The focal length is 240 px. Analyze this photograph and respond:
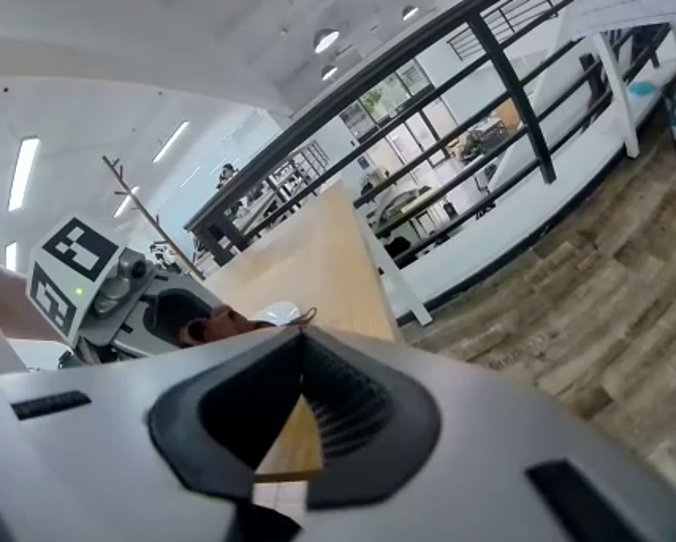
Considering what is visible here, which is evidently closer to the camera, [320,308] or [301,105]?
[320,308]

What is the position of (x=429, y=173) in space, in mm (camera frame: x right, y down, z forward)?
(2455, -2416, 5783)

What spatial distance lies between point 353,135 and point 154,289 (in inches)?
291.58

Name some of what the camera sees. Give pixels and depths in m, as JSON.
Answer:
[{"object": "cloth", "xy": [205, 325], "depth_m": 0.185}]

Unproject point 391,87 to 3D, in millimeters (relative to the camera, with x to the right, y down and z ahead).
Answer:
(1715, -4997, 5490)

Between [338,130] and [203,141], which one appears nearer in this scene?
[203,141]

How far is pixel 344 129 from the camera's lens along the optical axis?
6286 mm

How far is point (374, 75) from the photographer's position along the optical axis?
64.0 cm

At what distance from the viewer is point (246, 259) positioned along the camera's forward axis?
77.9 centimetres

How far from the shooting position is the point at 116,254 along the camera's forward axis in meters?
0.165

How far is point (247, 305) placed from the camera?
1.506ft

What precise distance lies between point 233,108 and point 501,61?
5186 millimetres

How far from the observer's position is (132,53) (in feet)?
2.733

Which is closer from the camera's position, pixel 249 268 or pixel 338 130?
pixel 249 268

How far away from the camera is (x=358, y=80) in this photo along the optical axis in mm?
648

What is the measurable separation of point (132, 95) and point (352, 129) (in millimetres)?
5743

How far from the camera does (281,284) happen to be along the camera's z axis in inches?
17.06

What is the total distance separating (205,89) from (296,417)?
301.4 cm
